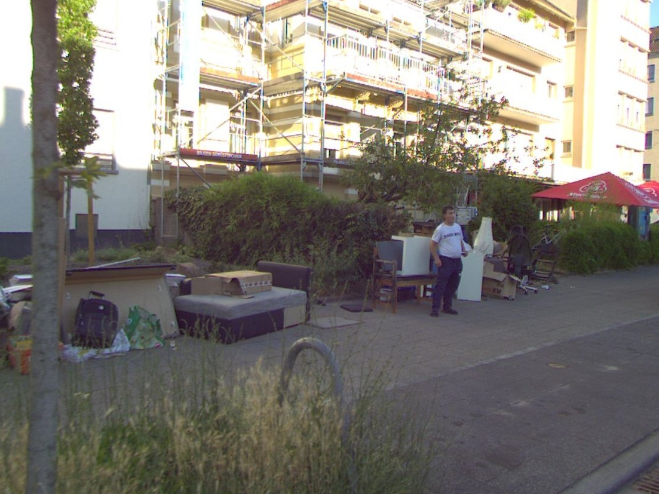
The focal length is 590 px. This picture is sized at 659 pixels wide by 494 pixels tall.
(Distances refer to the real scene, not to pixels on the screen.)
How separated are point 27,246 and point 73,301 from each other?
6.74 metres

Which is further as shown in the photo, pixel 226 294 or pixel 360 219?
pixel 360 219

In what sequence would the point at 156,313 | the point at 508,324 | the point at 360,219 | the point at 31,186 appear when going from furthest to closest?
the point at 31,186 → the point at 360,219 → the point at 508,324 → the point at 156,313

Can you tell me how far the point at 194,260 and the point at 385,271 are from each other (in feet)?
13.9

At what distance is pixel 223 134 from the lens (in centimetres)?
1653

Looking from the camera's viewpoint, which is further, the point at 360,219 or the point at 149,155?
the point at 149,155

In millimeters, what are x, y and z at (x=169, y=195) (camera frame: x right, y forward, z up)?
(-3906, 14185, 1219)

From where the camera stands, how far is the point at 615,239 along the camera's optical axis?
55.3 ft

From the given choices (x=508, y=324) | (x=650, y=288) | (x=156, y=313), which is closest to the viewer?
(x=156, y=313)

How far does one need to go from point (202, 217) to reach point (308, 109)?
17.2 feet

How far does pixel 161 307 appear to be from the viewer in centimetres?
644

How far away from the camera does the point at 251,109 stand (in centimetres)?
1736

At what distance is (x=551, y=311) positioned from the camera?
9399 millimetres

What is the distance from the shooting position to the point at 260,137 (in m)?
15.7

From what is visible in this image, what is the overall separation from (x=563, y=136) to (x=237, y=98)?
20842 millimetres

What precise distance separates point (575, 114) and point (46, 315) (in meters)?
30.8

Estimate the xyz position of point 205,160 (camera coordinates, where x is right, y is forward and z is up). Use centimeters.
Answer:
(-345, 1619, 232)

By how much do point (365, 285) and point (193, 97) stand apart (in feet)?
23.1

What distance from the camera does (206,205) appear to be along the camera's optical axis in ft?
42.9

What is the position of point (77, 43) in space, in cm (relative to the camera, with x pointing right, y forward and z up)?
(-93, 209, 72)

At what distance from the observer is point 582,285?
1288 cm

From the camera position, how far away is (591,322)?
8.69 meters

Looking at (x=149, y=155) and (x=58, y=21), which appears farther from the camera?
(x=149, y=155)
